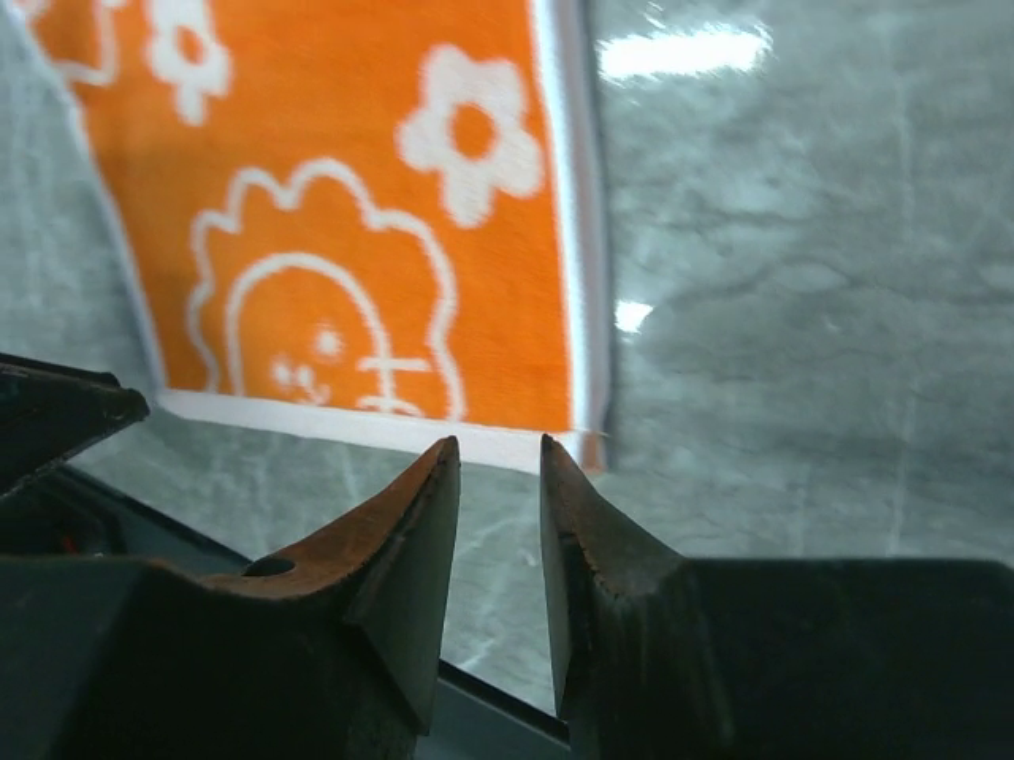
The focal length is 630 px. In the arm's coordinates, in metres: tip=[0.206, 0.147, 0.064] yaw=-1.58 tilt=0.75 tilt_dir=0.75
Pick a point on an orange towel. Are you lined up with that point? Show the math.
Orange towel: at (347, 206)
Where the gripper would land if it went straight down: (600, 384)
Gap right in the picture ≈ -0.094 m
Gap up in the picture ≈ 0.049 m
Picture right, in the arm's axes = (cos(yaw), sin(yaw)) = (cos(-1.58), sin(-1.58)) = (-0.009, -1.000)
Picture up, in the arm's axes = (-sin(yaw), cos(yaw)) = (1.000, -0.009)
Move = gap right × picture right + gap up × picture up = -0.094 × (-0.009, -1.000) + 0.049 × (1.000, -0.009) = (0.050, 0.094) m
Target = tip + move = (0.206, 0.147) + (0.050, 0.094) = (0.256, 0.241) m
Length of the move = √(0.050² + 0.094²) = 0.106 m
Lined up (within 0.02 m)? 0.106 ≥ 0.02, so no
